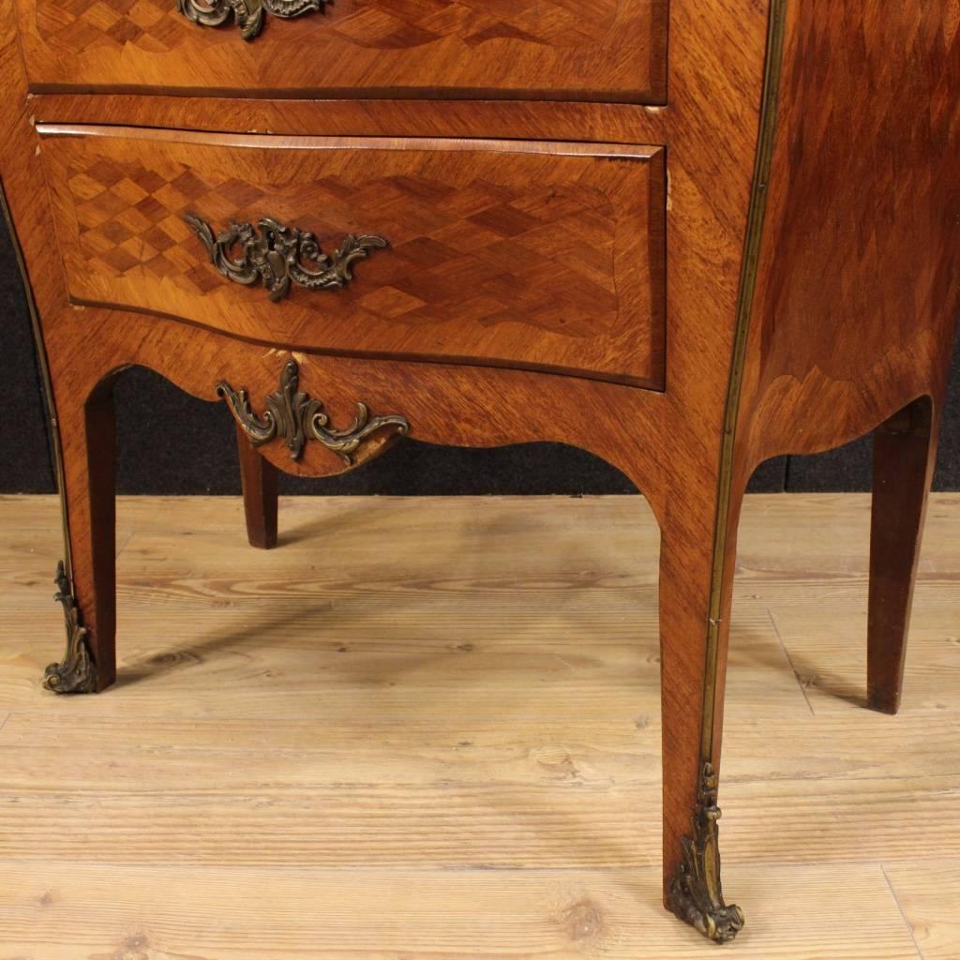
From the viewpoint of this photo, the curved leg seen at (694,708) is 1.28 metres away.
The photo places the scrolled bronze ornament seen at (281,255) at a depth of 1.29 metres.
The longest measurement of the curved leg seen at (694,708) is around 0.29 metres.
